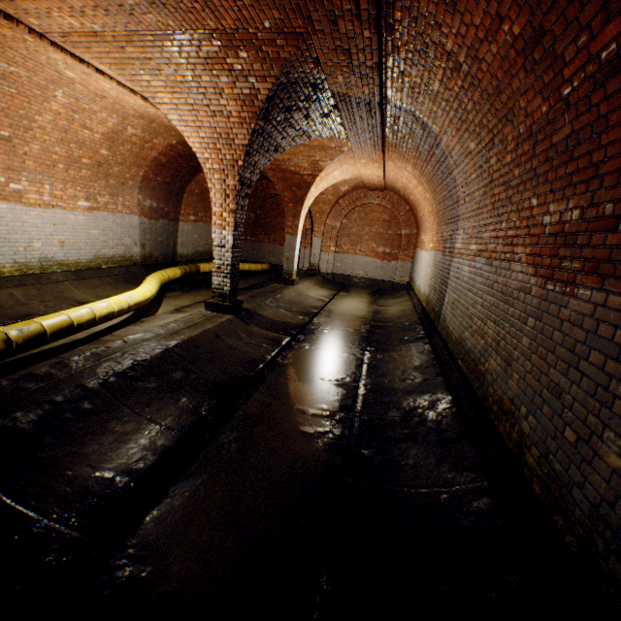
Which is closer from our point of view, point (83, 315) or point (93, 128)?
point (83, 315)

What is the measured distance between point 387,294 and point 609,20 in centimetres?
1254

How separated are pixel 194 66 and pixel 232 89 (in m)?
0.60

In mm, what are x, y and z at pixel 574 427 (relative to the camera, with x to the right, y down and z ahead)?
(1750, 774, 2055)

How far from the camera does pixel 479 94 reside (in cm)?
355

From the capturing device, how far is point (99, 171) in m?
8.59

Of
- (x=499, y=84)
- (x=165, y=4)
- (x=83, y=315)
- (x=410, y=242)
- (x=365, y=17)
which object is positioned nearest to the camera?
(x=499, y=84)

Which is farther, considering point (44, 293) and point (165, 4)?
point (44, 293)

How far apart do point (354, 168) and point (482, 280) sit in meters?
7.94

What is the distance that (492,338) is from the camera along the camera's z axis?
3.69 m

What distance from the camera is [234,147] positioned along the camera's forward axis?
5824 mm

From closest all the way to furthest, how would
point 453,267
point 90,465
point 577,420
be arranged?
point 577,420 → point 90,465 → point 453,267

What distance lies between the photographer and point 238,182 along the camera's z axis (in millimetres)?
6191

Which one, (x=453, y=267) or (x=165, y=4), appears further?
(x=453, y=267)

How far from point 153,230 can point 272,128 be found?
727cm

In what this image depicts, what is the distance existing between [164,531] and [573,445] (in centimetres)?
305

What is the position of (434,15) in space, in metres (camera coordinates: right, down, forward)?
(1.24, -2.95, 3.10)

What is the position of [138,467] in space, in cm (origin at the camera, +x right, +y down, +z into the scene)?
(-161, 146, 290)

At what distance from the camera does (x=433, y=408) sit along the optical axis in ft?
13.7

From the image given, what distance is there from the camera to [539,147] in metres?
2.85

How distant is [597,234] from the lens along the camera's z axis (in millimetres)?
2092

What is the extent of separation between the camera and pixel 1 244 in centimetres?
684

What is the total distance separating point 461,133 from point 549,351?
3657 mm
